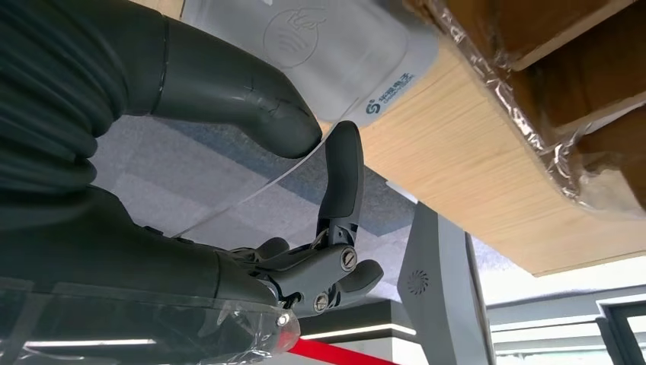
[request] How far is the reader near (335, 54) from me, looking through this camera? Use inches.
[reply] around 6.8in
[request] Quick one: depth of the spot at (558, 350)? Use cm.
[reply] around 325.5cm
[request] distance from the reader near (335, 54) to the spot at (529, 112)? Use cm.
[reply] around 10.8cm
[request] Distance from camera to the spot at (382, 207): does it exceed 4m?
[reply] no
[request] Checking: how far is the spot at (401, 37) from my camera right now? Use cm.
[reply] around 16.4cm
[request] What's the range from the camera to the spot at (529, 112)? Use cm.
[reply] around 9.0cm
